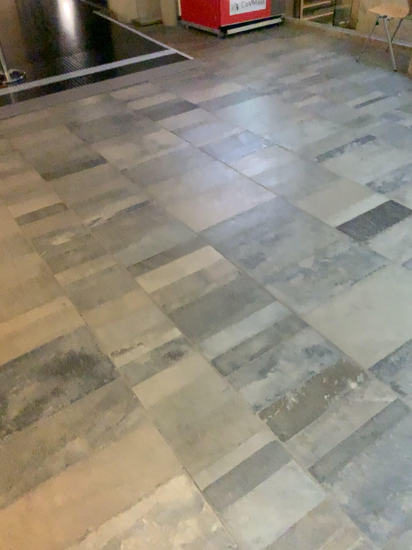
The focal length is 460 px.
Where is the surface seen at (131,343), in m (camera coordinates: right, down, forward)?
(-0.31, 0.31, 1.89)

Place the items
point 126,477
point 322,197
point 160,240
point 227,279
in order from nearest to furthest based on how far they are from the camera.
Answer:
point 126,477
point 227,279
point 160,240
point 322,197

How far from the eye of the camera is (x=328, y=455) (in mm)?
1470

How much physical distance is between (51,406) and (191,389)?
51cm

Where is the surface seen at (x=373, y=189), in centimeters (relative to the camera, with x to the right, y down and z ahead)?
(101, -48, 273)

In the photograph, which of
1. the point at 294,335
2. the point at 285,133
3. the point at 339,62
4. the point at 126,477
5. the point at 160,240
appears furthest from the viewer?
the point at 339,62

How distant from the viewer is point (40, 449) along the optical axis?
1.54m

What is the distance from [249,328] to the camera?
6.30 feet

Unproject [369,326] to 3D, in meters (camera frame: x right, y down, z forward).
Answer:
(0.68, 0.24, 1.88)

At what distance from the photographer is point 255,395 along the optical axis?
166cm

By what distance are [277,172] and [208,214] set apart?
2.14 ft

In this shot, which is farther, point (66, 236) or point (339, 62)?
point (339, 62)

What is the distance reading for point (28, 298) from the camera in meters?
2.15

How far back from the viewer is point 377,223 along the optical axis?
2.44 meters

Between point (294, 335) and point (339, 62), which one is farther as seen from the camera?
point (339, 62)

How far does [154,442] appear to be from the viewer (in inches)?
60.6

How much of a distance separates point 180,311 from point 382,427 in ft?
3.03

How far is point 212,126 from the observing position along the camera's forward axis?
3598mm

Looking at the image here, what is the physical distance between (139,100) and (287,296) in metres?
2.87

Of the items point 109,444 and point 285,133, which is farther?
point 285,133

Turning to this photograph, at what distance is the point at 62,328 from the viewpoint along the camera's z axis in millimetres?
1982

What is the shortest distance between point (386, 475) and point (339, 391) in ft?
1.05

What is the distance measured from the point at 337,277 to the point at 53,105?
3.27 metres
